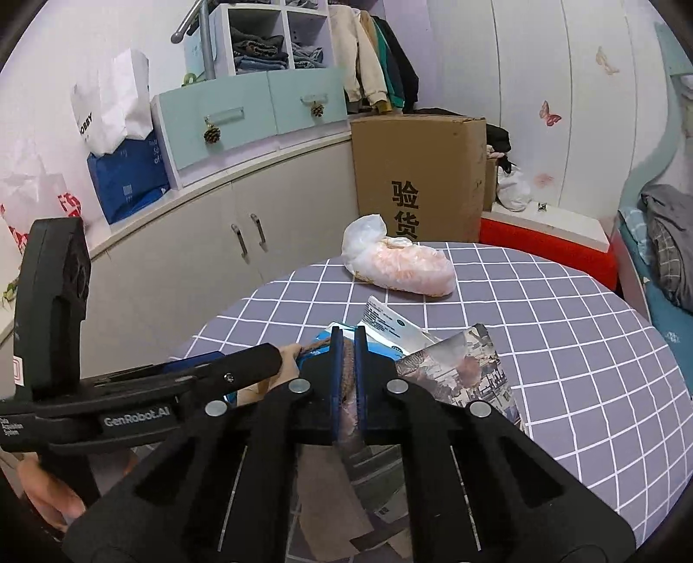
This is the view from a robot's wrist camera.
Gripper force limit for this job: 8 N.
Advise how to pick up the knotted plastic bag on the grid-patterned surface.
Grip it gently by the knotted end.
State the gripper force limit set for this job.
8 N
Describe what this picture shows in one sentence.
A black gripper reaches over a surface with a white grid pattern holding a knotted plastic bag and some printed packaging, in a room with cabinets, hanging clothes and a large cardboard box.
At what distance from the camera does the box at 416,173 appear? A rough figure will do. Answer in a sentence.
The depth is 85 centimetres.
